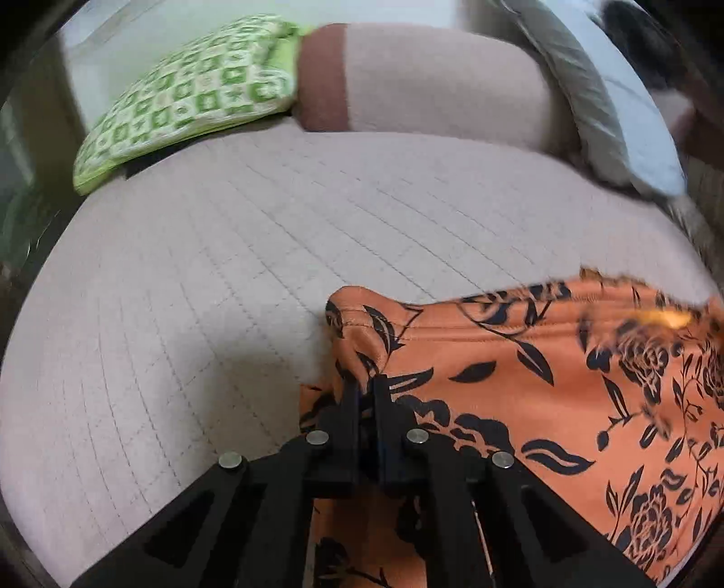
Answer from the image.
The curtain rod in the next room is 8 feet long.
Which sits closer to the camera, the spot at x=427, y=145 or the orange garment @ x=520, y=384, in this frame? Answer: orange garment @ x=520, y=384
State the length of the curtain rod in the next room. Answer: 8 feet
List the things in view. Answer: A black gripper, an orange floral cloth, a pale quilted surface, a green and white checked pillow, a bolster and a pale grey-blue pillow.
camera to the pink bolster @ x=430, y=82 longer than camera to the spot at x=185, y=153? Yes or no? Answer: No
How far does the camera sit from the pale quilted bed @ x=226, y=271, in inches? Digits only. Answer: 7.5
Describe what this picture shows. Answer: A black gripper is at an orange cloth with a dark floral print on a pale quilted surface, with pillows along the far side.
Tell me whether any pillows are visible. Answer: Yes, there are.
